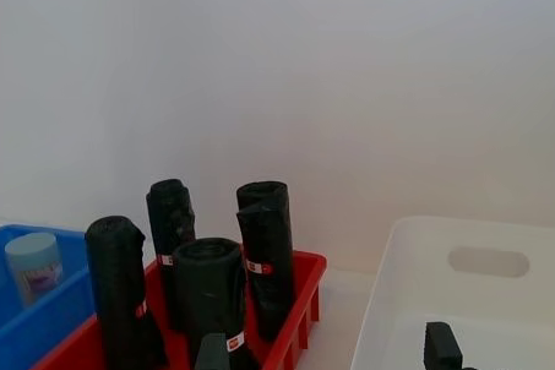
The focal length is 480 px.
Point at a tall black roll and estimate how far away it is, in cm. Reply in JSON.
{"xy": [210, 266], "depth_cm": 32.3}
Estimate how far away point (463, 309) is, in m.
0.506
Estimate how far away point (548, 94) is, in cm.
47.7
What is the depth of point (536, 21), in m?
0.456
